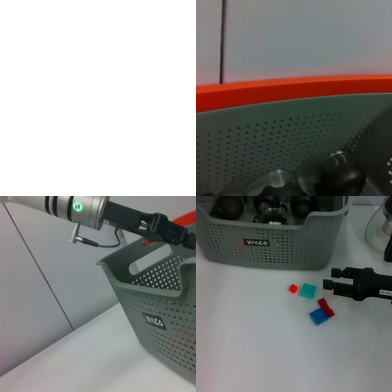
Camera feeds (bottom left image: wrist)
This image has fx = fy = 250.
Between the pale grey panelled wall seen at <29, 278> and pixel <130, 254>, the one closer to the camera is pixel <130, 254>.
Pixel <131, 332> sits 588 millimetres from the camera.
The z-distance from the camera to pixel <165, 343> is 355 millimetres.
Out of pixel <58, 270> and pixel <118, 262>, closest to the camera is pixel <118, 262>.
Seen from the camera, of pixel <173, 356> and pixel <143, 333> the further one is pixel <143, 333>.
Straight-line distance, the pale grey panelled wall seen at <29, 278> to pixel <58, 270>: 89 millimetres.
